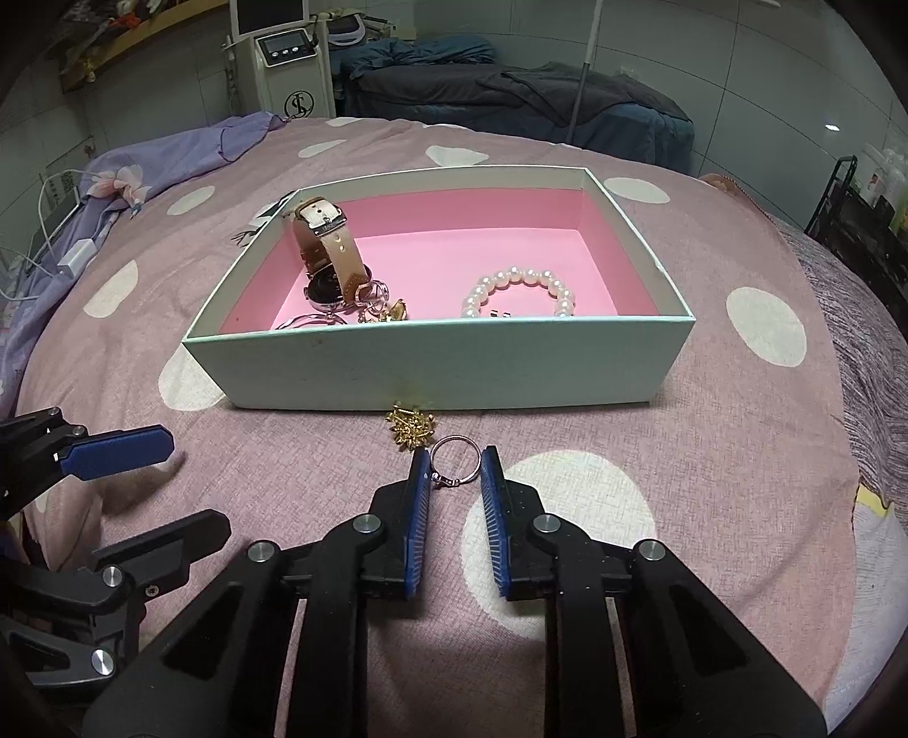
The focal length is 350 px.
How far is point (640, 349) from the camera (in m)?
0.11
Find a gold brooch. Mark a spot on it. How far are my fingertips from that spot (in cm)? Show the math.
Where the fingertips would meet: pixel (455, 463), depth ≈ 12.9 cm
Gold brooch: pixel (411, 426), depth ≈ 13.4 cm
Forward = object depth - fingertip depth = 13.4 - 12.9 = 0.5 cm
Right of the fingertips ≈ -1.7 cm
Down from the fingertips ≈ -1.3 cm
Distance = √(forward² + right² + down²) = √(0.5² + (-1.7)² + (-1.3)²) = 2.2 cm
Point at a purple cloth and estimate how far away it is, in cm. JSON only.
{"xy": [193, 160], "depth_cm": 36.3}
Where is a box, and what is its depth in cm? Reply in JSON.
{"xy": [430, 231], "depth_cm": 23.3}
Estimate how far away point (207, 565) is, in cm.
9.7
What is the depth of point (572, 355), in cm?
11.3
